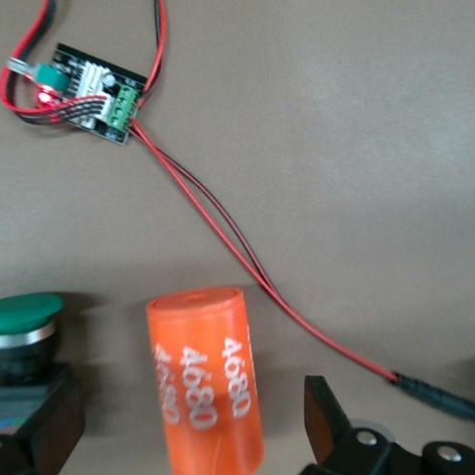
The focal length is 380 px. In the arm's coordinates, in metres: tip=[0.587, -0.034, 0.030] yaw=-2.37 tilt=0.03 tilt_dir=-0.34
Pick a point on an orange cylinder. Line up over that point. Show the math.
Orange cylinder: pixel (208, 381)
Where the gripper would land: (195, 386)
Error right in the image ≈ 0.005 m
Error up in the image ≈ 0.004 m
Image right, in the arm's axes = (cos(yaw), sin(yaw)) = (cos(-2.37), sin(-2.37)) = (-0.717, -0.697)
Image up, in the arm's axes = (-sin(yaw), cos(yaw)) = (0.697, -0.717)
Move = error right × image right + error up × image up = 0.005 × (-0.717, -0.697) + 0.004 × (0.697, -0.717) = (-0.001, -0.006) m
Goal = tip + move = (0.587, -0.034) + (-0.001, -0.006) = (0.586, -0.040) m
Length of the move = √((-0.001)² + (-0.006)²) = 0.006 m
Lined up already (within 0.02 m)? 0.006 < 0.02, so yes
